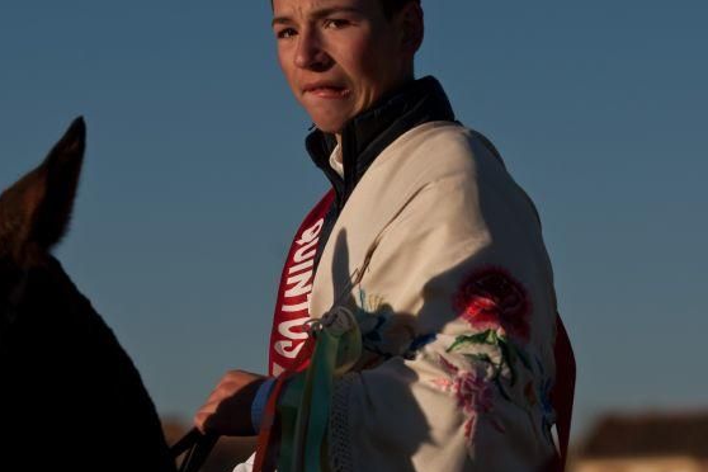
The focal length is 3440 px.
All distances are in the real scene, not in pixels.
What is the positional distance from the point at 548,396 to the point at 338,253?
57 cm

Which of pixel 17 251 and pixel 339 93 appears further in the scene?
pixel 339 93

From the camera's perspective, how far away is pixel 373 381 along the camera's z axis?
642 cm

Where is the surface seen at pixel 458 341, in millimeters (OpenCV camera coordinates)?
(196, 198, 6433)

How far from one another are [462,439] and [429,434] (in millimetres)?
65

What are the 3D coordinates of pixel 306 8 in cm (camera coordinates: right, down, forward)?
(-10, -50, 752)

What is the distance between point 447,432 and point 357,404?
20 cm

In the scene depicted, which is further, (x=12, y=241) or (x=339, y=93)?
(x=339, y=93)

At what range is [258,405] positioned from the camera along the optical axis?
6.62m

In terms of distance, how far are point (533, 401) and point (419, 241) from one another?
1.33 feet

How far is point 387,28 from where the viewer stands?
7585 mm

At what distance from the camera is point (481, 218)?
677cm

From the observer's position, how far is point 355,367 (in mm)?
6792

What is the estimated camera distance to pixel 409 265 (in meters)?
6.75

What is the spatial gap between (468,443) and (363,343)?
49 centimetres

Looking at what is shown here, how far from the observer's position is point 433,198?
269 inches

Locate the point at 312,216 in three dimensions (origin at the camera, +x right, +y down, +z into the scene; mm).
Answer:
(-101, -48, 8402)

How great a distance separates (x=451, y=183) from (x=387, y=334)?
0.38 m

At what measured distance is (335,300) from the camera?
7.01 meters

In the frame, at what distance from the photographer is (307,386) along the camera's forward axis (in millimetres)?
6430

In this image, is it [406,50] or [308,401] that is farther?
[406,50]
